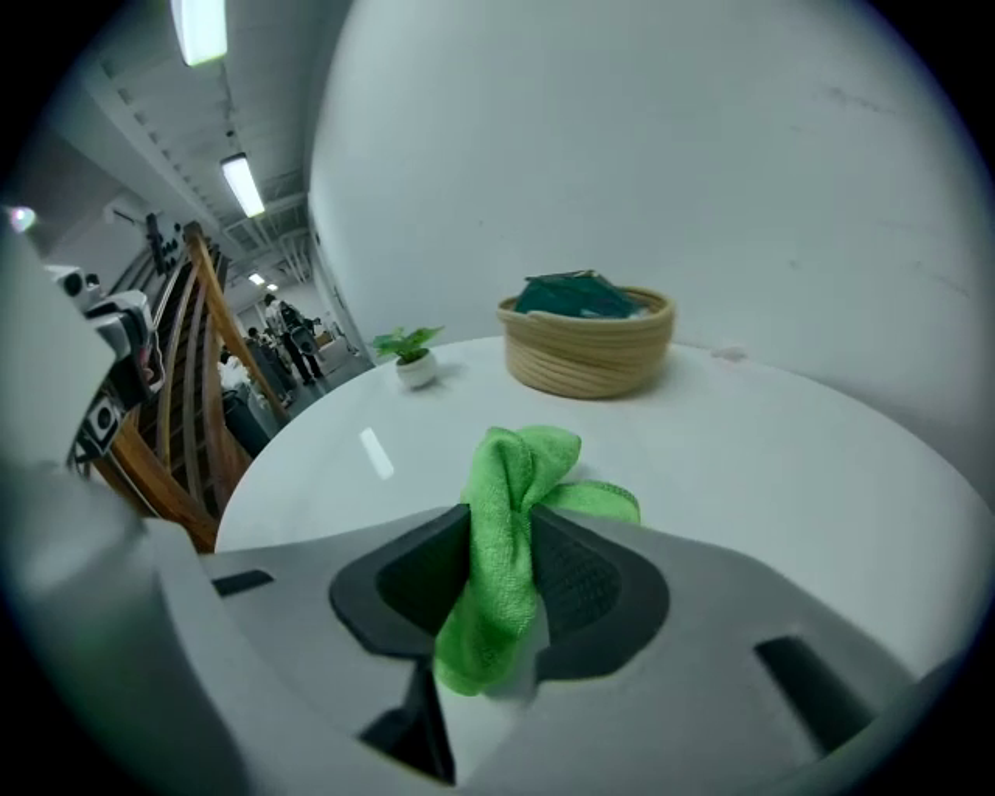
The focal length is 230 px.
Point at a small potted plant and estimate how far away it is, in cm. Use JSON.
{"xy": [415, 363], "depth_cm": 31.7}
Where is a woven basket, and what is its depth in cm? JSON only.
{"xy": [576, 358], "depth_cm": 21.6}
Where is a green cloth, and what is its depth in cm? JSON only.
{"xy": [516, 471], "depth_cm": 11.5}
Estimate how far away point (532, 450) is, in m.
0.124
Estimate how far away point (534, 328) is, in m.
0.234
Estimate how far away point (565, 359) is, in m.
0.225
